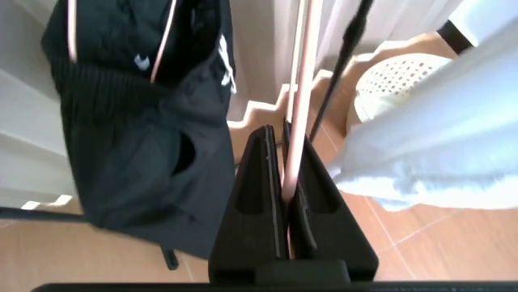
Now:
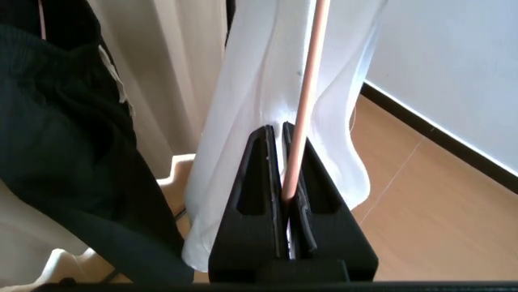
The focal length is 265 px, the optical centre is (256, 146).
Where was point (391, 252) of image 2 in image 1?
[446, 270]
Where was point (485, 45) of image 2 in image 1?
out of view
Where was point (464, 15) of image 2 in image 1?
out of view
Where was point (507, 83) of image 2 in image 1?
out of view
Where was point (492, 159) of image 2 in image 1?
out of view
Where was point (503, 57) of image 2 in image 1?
out of view
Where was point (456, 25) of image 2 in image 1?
out of view
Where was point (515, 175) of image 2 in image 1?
out of view
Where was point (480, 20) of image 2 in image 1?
out of view
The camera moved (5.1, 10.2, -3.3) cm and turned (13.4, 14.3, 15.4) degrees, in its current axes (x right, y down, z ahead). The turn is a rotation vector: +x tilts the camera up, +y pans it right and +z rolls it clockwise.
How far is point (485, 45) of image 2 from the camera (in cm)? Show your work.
Same point in image 1: out of view, so can't triangulate
Depth ≈ 105.3 cm
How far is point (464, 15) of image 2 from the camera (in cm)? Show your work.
Same point in image 1: out of view, so can't triangulate
Depth ≈ 104.8 cm
